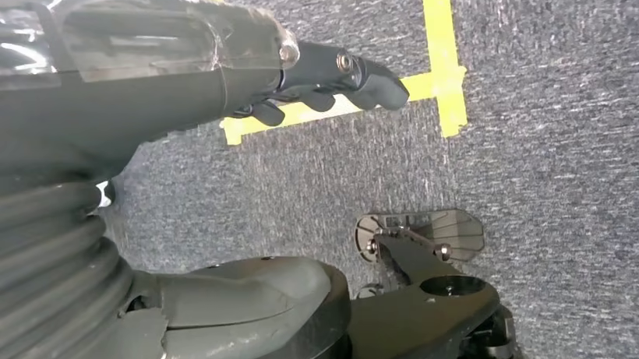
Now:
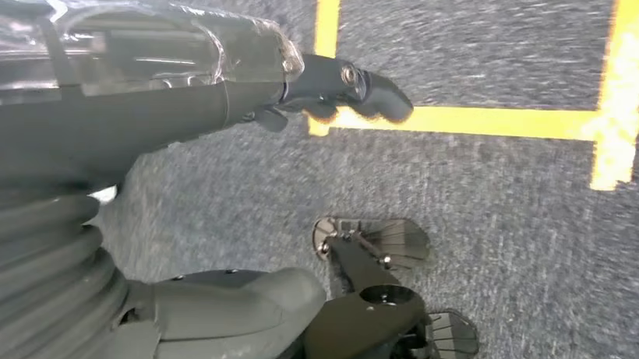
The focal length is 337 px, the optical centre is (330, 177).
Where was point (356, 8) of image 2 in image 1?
out of view
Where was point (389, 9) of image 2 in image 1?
out of view
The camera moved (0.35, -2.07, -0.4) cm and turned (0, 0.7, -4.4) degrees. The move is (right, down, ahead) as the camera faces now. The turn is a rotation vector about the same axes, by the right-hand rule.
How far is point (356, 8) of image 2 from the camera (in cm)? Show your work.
In image 1: out of view, so can't triangulate
Estimated depth ≈ 52.1 cm
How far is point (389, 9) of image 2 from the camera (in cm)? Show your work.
In image 1: out of view, so can't triangulate
Estimated depth ≈ 50.2 cm
